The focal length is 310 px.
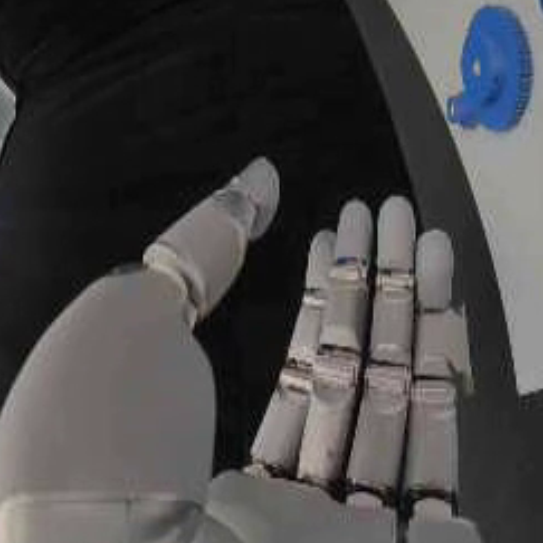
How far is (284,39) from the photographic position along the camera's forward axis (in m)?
0.980

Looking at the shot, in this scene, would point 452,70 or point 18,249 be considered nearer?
point 452,70

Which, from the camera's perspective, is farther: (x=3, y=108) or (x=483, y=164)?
(x=3, y=108)

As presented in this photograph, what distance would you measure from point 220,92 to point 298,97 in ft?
0.877

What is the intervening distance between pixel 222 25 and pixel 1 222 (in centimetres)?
119.5

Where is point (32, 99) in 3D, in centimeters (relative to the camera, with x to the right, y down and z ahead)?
(-124.1, -77.3, 123.7)

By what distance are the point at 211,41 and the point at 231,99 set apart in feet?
0.936

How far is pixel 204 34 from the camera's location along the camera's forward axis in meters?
1.065

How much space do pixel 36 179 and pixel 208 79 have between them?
81.6 cm

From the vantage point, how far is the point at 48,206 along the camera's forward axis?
100.8 centimetres

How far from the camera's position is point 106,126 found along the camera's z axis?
3.425ft

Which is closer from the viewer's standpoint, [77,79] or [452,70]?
[452,70]

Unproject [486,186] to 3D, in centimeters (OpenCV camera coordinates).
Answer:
(11.1, -3.6, 13.8)

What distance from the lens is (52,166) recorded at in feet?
3.475

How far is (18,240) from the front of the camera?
1.006 metres

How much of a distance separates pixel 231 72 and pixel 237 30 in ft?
0.611

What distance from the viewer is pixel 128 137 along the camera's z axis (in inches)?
39.50

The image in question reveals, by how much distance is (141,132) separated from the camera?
3.265ft

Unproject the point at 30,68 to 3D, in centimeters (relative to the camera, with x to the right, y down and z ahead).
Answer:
(-122.5, -89.5, 117.2)

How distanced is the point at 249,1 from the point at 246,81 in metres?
0.384

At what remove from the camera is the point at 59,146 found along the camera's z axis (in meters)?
1.080
